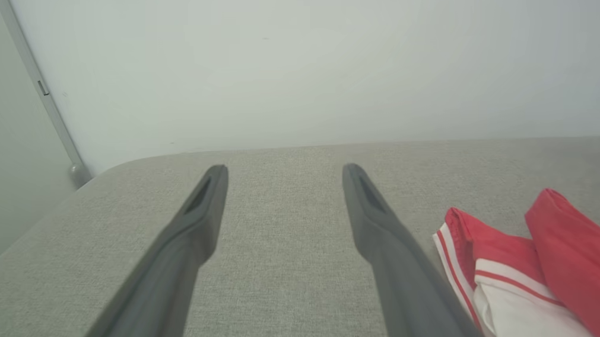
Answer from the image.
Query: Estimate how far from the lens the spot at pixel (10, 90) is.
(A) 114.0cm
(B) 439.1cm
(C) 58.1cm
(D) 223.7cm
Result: (C) 58.1cm
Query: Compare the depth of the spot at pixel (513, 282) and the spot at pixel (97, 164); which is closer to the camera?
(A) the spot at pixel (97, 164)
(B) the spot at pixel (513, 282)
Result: (B) the spot at pixel (513, 282)
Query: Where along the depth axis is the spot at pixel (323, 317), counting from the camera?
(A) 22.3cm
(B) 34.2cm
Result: (A) 22.3cm
